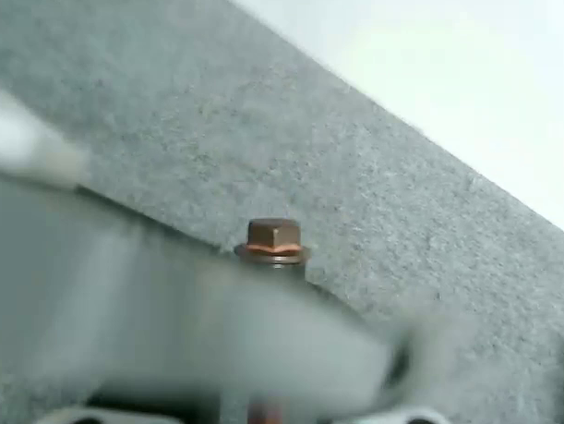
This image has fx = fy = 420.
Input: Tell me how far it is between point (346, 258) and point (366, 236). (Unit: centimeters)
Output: About 3.3 cm apart.
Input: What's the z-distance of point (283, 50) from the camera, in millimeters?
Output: Point (283, 50) sits about 507 mm away.
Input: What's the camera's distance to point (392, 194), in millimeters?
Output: I'd estimate 360 mm.
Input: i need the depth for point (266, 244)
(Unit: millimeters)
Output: 139 mm, roughly.
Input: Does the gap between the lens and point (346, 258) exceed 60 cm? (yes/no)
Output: No.
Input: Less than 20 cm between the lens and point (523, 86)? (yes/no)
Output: No.
